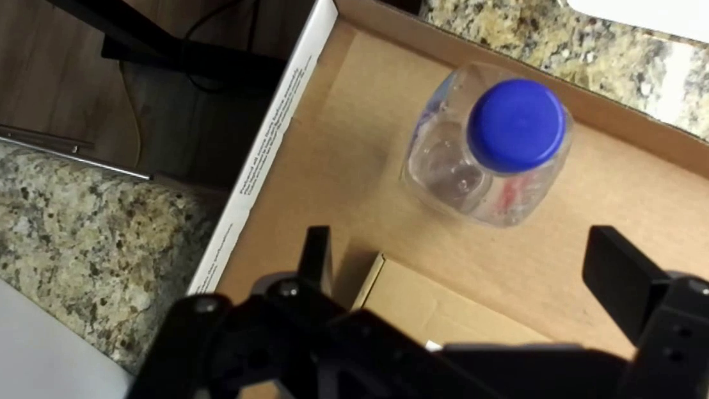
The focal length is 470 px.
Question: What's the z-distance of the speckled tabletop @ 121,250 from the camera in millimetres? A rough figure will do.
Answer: 348

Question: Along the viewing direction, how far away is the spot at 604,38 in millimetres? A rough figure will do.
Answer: 321

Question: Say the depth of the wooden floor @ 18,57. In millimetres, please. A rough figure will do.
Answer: 1280

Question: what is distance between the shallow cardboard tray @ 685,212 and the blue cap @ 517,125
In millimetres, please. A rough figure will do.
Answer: 241

